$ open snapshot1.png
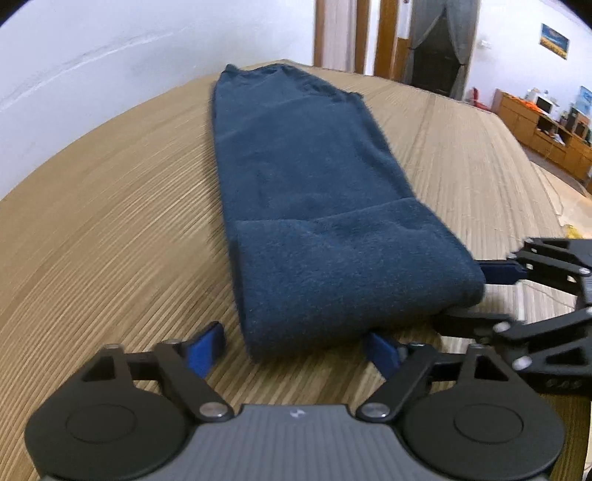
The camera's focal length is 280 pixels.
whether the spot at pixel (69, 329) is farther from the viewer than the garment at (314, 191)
No.
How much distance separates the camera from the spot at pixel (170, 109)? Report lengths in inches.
16.9 inches.
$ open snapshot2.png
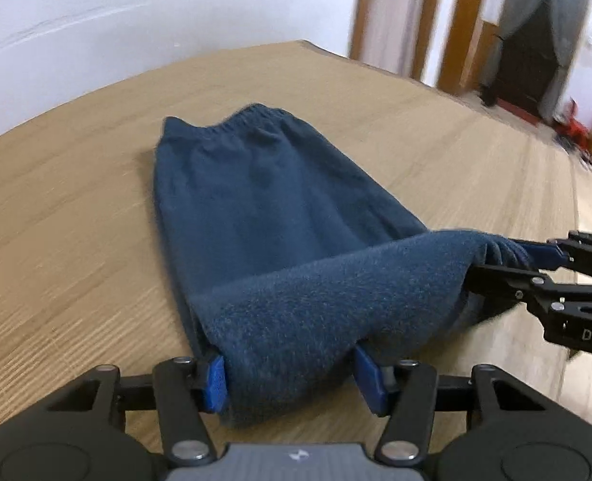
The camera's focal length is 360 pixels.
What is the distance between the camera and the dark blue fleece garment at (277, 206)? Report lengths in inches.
13.0 inches.
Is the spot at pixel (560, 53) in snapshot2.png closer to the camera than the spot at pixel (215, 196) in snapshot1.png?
No.
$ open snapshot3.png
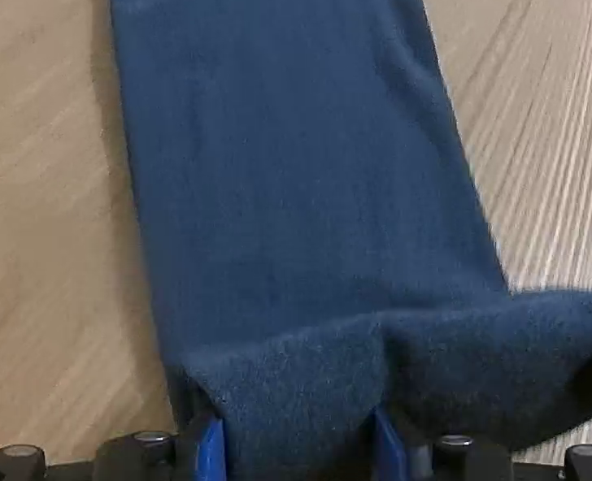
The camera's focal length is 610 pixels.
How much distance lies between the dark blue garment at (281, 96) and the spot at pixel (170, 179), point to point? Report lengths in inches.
3.3 inches.
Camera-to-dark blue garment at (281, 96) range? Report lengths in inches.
12.7 inches.
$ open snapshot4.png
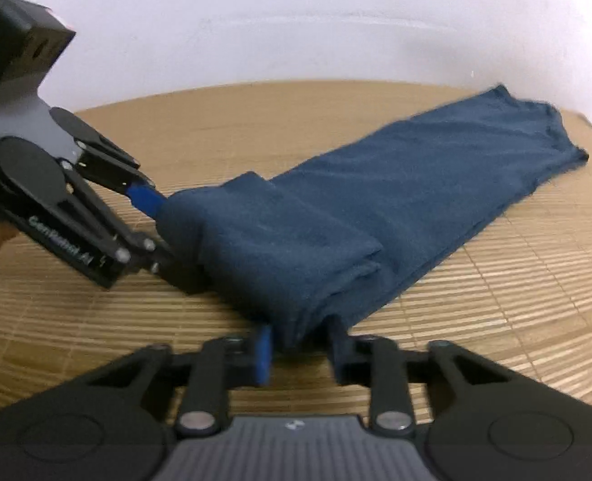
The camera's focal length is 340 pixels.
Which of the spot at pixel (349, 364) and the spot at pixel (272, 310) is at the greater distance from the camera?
The spot at pixel (272, 310).
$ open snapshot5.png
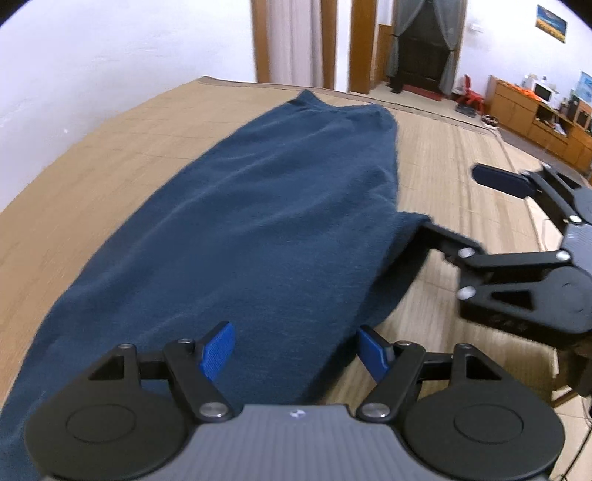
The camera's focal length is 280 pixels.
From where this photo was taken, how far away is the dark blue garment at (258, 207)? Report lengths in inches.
9.7 inches.
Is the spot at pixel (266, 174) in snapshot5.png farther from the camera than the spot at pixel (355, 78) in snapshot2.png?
No.
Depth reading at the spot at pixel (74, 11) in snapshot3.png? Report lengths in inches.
14.2 inches.
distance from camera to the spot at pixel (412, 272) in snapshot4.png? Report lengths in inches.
7.6 inches.
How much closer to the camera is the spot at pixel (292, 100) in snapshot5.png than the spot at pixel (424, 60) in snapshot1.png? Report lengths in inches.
115.1 inches.
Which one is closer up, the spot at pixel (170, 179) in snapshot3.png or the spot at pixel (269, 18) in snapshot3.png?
The spot at pixel (170, 179) in snapshot3.png.
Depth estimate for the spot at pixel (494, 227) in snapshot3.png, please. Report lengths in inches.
11.6 inches.
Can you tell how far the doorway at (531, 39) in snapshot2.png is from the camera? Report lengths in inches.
124.8 inches.
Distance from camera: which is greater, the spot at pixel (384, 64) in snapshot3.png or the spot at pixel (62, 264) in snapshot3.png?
The spot at pixel (384, 64) in snapshot3.png.
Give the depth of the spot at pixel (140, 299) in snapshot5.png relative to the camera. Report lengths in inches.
7.2 inches.
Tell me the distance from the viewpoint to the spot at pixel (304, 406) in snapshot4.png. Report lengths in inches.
5.1 inches.
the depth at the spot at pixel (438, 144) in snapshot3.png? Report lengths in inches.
12.3 inches.
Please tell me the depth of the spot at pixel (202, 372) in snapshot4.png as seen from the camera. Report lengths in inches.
3.1 inches.
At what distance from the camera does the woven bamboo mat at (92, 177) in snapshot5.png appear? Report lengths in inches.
12.6 inches.
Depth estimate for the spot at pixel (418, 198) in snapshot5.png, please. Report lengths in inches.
11.0 inches.
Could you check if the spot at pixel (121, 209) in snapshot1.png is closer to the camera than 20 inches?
Yes.
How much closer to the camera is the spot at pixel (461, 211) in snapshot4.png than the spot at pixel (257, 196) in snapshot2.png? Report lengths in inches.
4.1 inches.
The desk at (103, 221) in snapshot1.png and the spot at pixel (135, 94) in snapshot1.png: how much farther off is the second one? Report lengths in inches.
9.6 inches.
